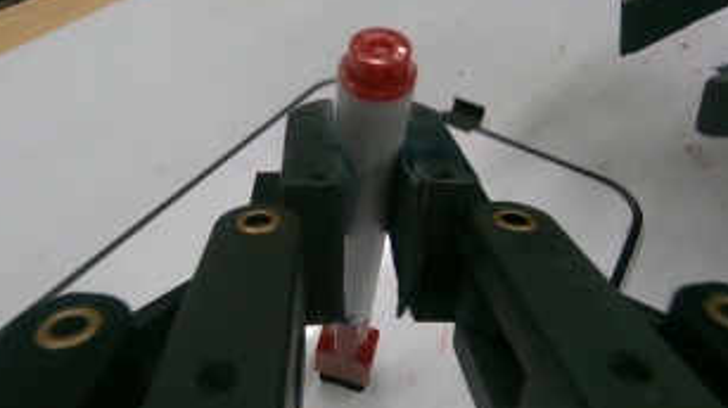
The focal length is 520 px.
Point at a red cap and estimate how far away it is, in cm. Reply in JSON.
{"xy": [375, 65], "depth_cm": 8.3}
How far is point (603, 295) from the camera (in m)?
0.062
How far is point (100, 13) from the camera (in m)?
0.334
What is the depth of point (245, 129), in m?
0.249
